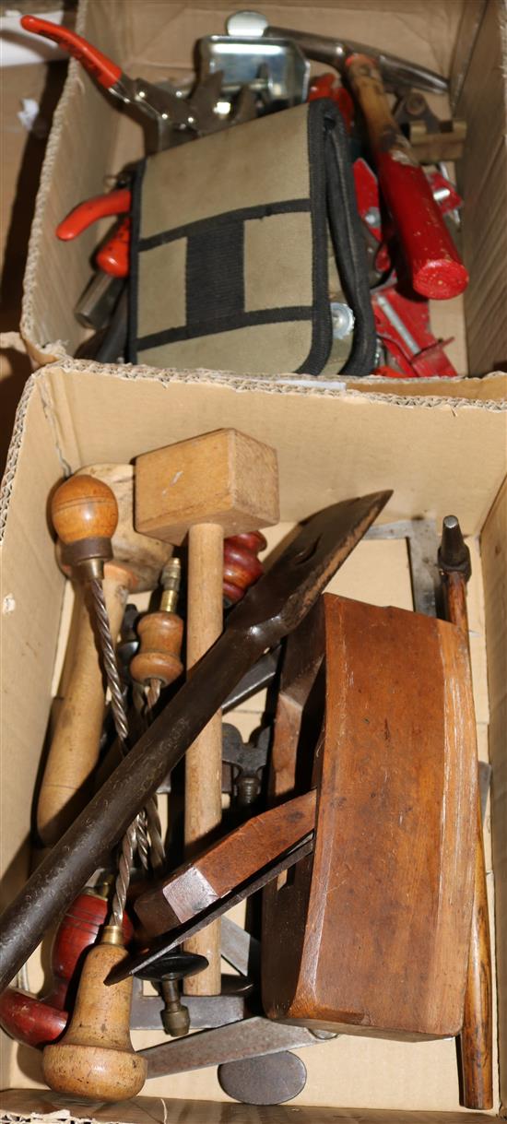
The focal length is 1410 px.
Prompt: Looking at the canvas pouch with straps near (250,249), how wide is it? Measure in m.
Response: 0.16 m

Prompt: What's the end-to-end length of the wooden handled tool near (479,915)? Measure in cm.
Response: 32 cm

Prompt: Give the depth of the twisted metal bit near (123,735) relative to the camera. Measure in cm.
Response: 77 cm

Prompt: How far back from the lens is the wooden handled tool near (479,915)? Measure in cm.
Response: 78 cm

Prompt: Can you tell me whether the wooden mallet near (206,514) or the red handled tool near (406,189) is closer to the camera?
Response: the wooden mallet

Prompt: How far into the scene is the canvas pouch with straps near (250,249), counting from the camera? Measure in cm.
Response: 90 cm

